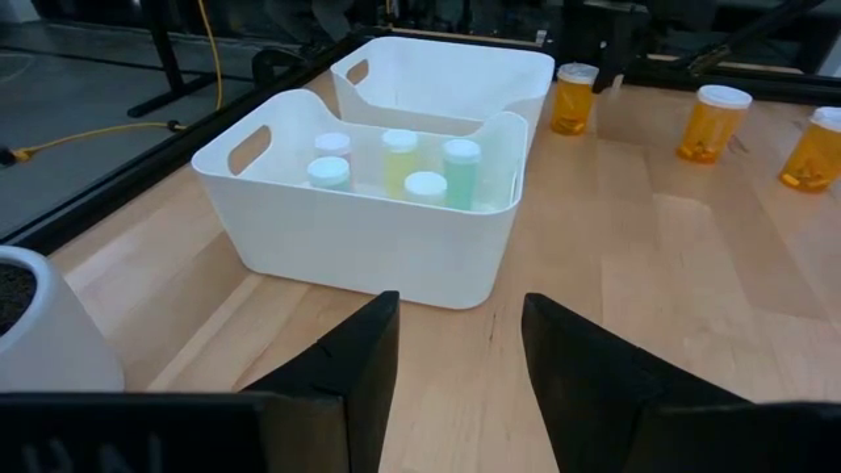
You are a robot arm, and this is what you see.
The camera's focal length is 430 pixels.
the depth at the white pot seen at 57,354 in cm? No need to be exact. 17 cm
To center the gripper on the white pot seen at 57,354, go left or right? left
